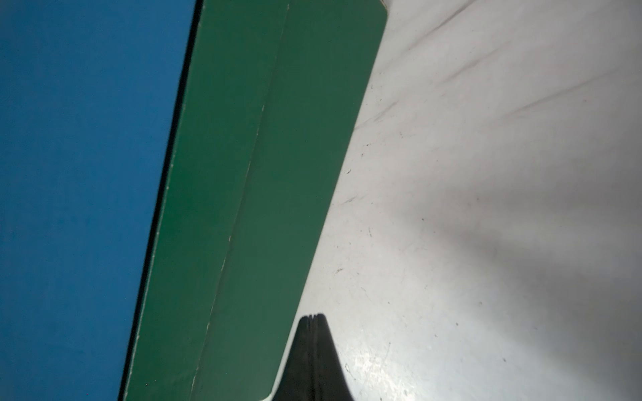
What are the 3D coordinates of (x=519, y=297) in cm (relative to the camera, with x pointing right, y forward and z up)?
(9.2, 10.1, -4.1)

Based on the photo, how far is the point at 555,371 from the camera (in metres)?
0.090

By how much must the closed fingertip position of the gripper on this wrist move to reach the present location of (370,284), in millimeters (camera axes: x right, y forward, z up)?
(38, 60, -4)

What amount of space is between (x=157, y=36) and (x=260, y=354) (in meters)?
0.204

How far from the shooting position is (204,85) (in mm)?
109

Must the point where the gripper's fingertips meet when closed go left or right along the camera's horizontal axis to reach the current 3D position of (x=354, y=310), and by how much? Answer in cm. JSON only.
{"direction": "right", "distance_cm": 2.8}

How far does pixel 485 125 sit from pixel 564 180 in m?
0.042

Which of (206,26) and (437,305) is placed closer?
(206,26)

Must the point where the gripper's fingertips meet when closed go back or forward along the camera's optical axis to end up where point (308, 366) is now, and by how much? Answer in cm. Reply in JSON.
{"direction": "back", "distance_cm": 2.8}

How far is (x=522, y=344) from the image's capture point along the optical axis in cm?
9.8

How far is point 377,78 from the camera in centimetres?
17.8

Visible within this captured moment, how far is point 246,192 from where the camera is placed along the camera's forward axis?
0.138 meters

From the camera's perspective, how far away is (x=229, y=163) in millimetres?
127

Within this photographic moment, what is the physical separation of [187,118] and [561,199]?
0.565 feet

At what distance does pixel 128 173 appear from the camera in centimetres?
10.5

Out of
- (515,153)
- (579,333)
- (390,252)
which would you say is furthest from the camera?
(390,252)

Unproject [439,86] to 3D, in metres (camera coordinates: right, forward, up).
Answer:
(0.080, 0.143, 0.068)

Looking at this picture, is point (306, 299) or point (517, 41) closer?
point (517, 41)

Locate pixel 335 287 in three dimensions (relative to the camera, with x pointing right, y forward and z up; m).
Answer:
(0.017, 0.178, -0.065)

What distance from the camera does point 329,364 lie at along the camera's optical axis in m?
0.067

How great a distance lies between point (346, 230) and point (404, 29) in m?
0.148

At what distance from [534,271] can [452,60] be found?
0.118m

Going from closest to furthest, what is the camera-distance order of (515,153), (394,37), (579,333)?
1. (579,333)
2. (515,153)
3. (394,37)

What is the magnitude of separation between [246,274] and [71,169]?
0.102 metres

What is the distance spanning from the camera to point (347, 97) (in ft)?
0.561

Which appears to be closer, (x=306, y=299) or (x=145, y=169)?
(x=145, y=169)

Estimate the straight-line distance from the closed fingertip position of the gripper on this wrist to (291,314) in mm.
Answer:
112
